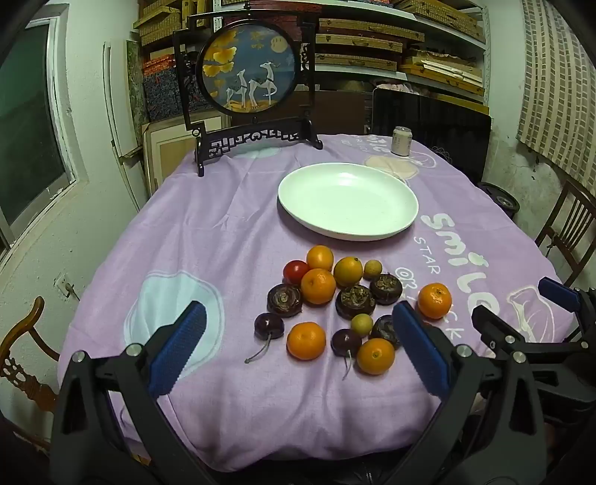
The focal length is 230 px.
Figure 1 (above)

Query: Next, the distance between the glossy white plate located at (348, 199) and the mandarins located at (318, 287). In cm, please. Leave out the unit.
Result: 23.4
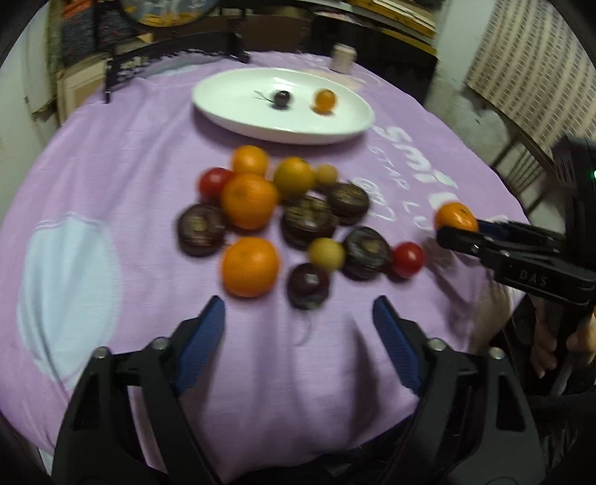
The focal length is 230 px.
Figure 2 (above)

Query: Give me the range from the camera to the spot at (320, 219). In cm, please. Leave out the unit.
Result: 16.3
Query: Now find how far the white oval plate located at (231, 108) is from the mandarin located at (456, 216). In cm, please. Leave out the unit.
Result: 29.7
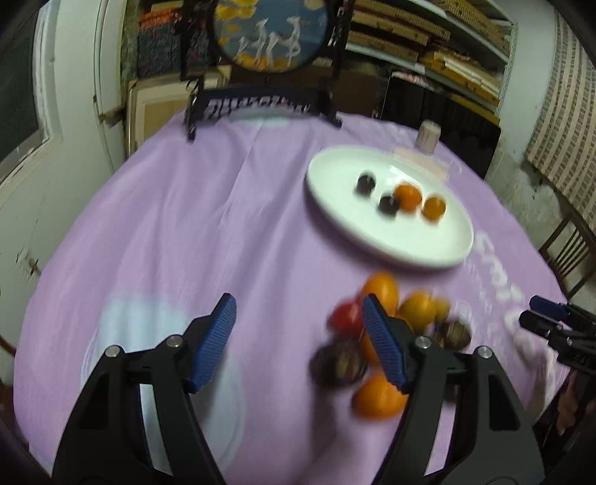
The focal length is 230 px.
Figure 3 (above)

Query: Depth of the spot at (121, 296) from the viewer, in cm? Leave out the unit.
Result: 15.5
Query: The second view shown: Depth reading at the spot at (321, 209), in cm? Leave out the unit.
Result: 16.6
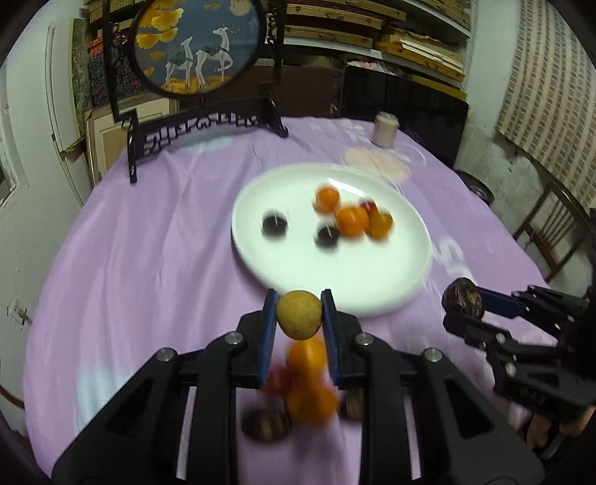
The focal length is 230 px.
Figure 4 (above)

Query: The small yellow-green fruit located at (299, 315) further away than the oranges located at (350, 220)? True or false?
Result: False
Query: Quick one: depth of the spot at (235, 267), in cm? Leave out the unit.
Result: 24.7
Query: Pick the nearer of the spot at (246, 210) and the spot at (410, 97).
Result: spot at (246, 210)
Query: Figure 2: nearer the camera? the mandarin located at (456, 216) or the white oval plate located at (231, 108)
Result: mandarin
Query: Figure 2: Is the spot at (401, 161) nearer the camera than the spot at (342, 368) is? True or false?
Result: False
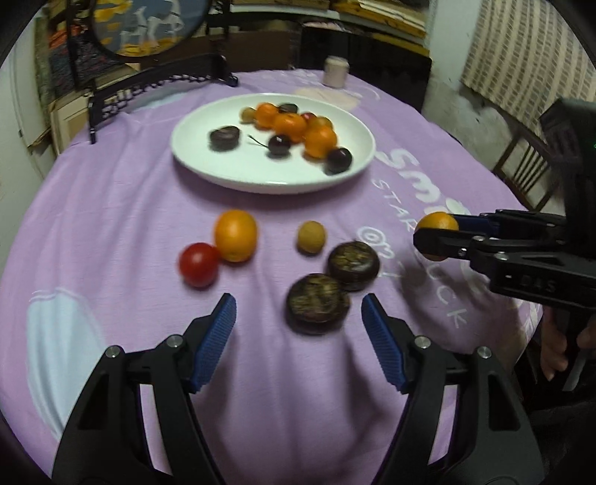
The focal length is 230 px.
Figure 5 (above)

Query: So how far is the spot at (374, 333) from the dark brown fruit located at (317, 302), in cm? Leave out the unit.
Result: 4.8
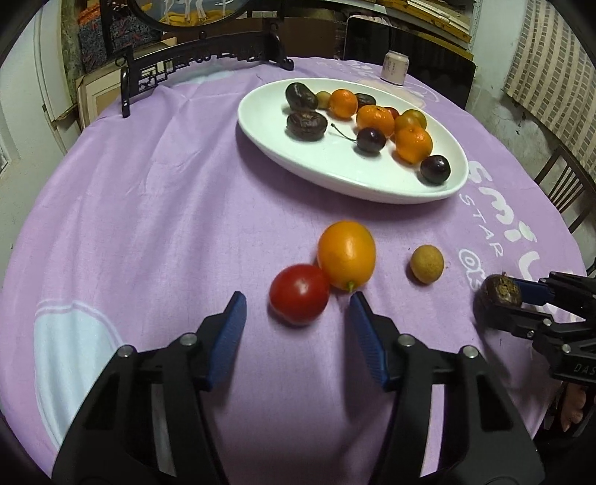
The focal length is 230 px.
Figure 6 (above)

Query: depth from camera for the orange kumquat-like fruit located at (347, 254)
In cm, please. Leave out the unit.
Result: 11.7
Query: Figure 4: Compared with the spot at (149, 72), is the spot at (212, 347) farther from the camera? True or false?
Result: False
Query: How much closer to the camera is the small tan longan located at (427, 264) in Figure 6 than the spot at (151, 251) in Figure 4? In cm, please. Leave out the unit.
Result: 12.2
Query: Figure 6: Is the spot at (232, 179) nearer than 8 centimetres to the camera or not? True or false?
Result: False
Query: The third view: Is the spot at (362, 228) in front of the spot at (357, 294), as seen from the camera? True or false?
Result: False
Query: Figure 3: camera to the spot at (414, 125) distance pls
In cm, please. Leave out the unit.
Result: 110.5
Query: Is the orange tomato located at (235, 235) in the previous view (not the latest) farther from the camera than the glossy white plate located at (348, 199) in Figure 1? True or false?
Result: False
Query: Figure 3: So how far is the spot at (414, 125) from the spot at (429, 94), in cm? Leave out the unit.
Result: 22.6
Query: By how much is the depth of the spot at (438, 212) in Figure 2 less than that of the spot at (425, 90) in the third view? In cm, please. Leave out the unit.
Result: 78.1
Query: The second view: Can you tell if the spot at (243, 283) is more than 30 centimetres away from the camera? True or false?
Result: False
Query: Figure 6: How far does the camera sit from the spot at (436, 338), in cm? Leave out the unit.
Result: 11.6
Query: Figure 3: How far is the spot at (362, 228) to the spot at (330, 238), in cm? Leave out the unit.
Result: 4.4
